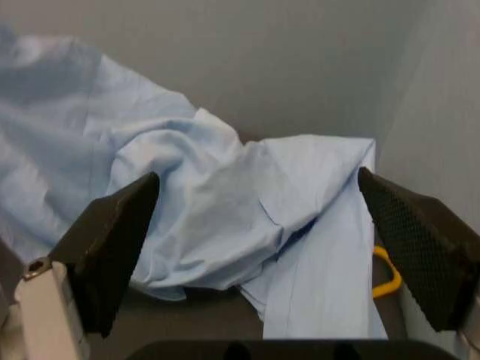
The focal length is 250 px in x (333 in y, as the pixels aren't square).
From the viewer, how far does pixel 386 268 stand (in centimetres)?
39.3

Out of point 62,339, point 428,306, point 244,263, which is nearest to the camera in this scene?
point 62,339

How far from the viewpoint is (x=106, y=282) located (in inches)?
3.09

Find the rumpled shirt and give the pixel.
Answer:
[218, 202]

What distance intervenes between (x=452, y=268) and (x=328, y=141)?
1.081ft

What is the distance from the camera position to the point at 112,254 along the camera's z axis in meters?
0.08

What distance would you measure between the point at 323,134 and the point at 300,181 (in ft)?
0.84

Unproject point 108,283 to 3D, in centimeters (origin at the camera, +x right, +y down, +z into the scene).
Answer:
(-4.3, 2.6, 8.0)

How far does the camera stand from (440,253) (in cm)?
7.5

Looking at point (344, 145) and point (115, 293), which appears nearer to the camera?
point (115, 293)

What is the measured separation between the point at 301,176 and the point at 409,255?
0.27m

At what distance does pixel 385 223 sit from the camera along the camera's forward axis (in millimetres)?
101

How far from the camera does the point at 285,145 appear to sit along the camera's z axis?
1.249 feet

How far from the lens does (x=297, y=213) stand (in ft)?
1.10

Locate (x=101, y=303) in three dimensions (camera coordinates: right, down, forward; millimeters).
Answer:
(-44, 29, 76)

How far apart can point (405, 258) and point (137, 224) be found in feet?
0.34

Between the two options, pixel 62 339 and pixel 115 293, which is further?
pixel 115 293

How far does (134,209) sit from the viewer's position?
0.10 meters
